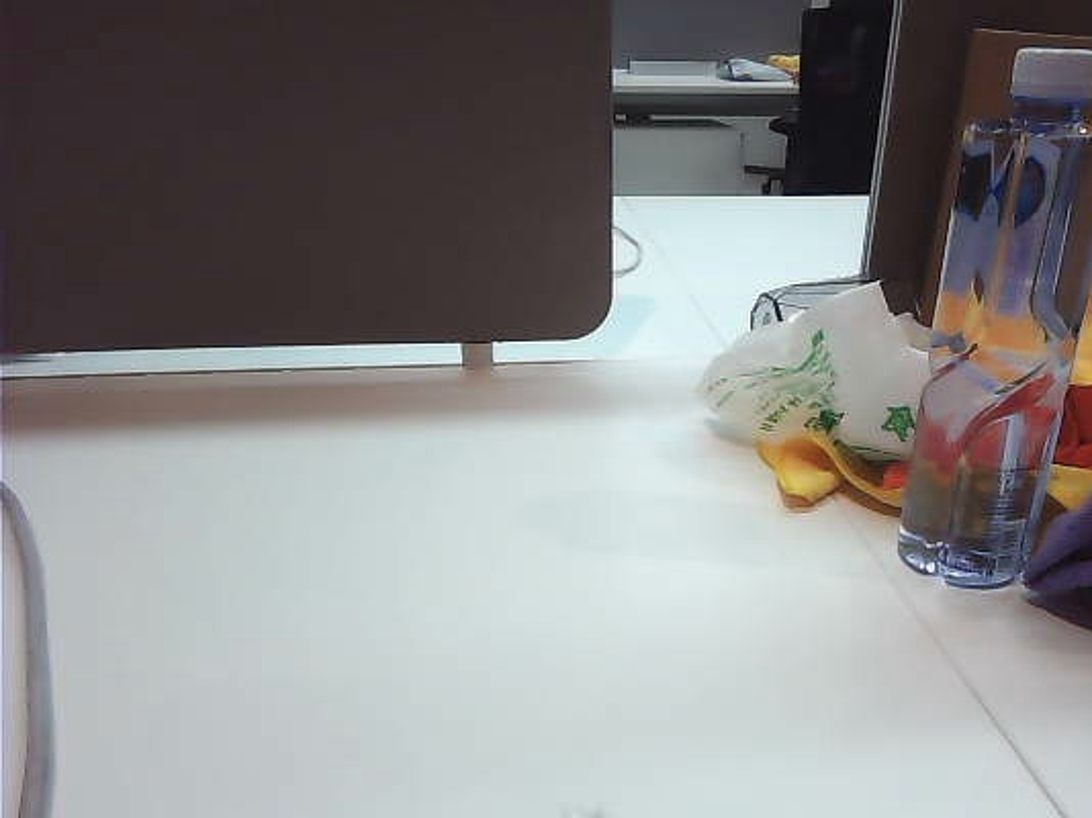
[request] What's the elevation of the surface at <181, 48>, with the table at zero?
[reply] 21.7 cm
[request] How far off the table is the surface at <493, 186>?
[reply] 13.7 cm
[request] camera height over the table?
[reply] 24.4 cm
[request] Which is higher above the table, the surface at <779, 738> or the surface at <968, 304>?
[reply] the surface at <968, 304>
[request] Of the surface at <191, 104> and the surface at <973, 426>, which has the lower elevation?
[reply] the surface at <973, 426>
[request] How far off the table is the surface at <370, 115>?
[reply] 18.1 cm
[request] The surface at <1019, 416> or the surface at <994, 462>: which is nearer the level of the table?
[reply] the surface at <994, 462>
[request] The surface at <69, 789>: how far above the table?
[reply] 0.0 cm
